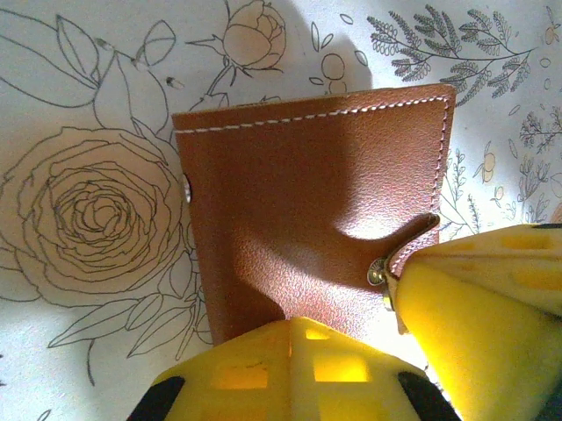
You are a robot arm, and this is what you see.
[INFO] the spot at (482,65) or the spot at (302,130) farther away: the spot at (482,65)
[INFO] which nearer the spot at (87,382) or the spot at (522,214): the spot at (87,382)
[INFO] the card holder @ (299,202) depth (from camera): 3 in
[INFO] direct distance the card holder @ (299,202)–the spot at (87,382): 3 in
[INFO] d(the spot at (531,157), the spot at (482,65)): 3 in
